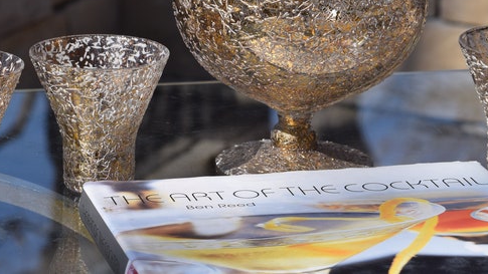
Input: Is the spot at (455, 146) more than 0.9 m from where the picture was taken? Return a boolean.
Output: True
Input: Pick the farther one: the spot at (450, 121) or the small crackle glass tumbler at (99, 100).
Output: The spot at (450, 121).
Input: Range to the pitcher stem base?
Output: About 1.19 m.
Input: How much distance separates the camera from the spot at (312, 101)?
Output: About 1.15 m.
